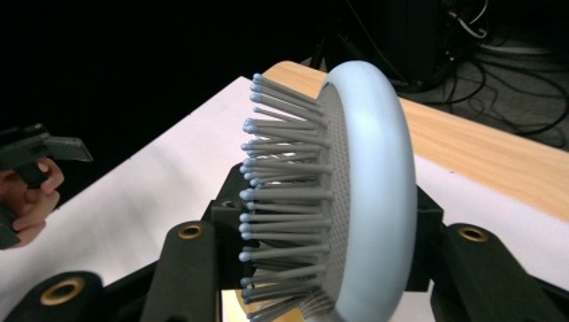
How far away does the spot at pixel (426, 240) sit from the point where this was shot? about 3.1 inches
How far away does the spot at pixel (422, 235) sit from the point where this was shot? about 3.1 inches
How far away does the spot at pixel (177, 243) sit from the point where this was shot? about 2.7 inches
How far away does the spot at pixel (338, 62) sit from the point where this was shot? about 55.3 inches
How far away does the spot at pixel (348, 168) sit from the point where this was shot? about 2.8 inches
